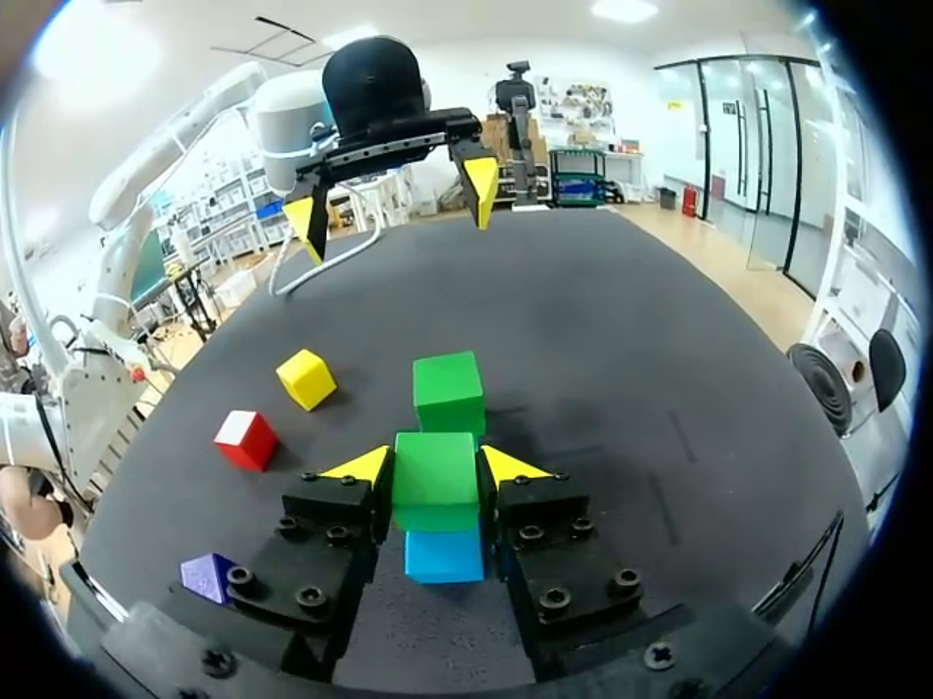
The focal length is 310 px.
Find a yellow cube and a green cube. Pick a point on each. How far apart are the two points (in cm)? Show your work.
Yellow cube: pixel (306, 377), depth ≈ 20.4 cm
Green cube: pixel (448, 386), depth ≈ 13.3 cm
Offset across the image ≈ 10.1 cm
Depth offset = 20.4 - 13.3 = 7.1 cm
Straight-line distance = sqrt(offset across the image^2 + depth offset^2) = sqrt(10.1^2 + 7.1^2) = 12.3 cm
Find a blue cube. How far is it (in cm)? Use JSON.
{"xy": [439, 557], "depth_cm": 9.6}
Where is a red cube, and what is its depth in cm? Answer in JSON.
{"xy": [248, 440], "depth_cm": 16.0}
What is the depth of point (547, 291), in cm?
30.1
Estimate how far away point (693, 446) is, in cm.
13.4
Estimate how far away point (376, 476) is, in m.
0.081
